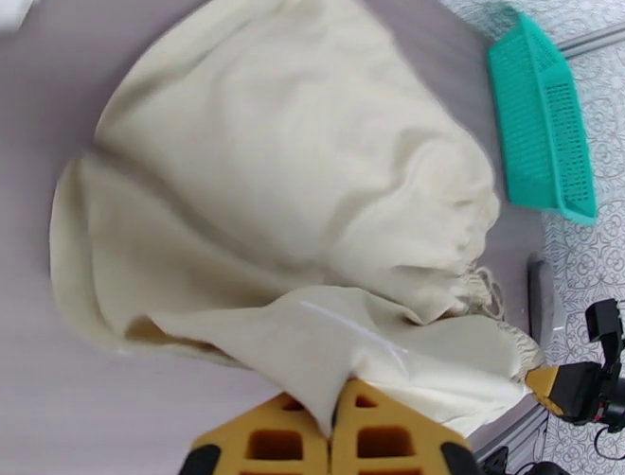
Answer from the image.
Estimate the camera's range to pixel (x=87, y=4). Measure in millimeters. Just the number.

235

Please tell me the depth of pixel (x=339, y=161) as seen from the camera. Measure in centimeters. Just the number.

37.9

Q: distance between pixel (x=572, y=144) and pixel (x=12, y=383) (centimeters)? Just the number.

89.3

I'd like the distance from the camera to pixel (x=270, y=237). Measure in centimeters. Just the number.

32.5

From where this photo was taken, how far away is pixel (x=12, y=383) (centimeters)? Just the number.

18.7

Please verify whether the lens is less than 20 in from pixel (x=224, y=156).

Yes

